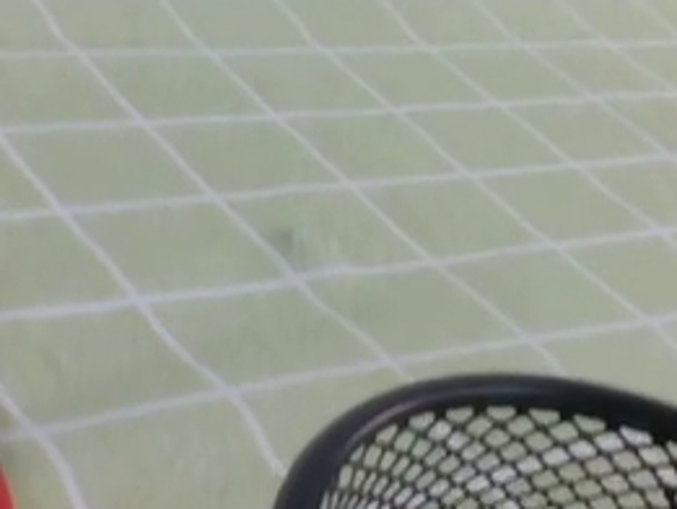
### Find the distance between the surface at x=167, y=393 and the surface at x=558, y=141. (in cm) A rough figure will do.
From the surface at x=167, y=393 to the surface at x=558, y=141 it is 22 centimeters.

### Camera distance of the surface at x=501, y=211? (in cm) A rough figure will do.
The distance between the lens and the surface at x=501, y=211 is 46 centimeters.

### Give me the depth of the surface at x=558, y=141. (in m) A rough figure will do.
The distance between the lens and the surface at x=558, y=141 is 0.52 meters.

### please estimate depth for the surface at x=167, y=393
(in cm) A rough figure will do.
The distance between the lens and the surface at x=167, y=393 is 34 centimeters.

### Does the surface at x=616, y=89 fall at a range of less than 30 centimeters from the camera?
Nope.

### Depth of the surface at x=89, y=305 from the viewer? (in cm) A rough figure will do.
The camera sees the surface at x=89, y=305 at a depth of 36 centimeters.

